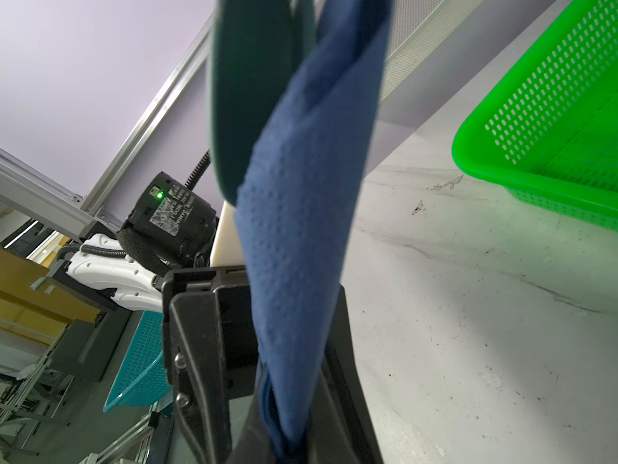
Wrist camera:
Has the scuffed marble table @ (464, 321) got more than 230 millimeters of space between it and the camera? Yes
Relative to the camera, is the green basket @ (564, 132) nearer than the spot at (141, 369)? Yes
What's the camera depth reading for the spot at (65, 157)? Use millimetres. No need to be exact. 497 millimeters
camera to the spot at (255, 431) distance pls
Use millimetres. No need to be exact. 63 millimeters
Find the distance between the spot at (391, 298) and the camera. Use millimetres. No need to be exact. 387 millimeters
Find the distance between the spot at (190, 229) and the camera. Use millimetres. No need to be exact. 204 millimeters
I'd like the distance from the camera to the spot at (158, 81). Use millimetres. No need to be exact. 458 millimeters
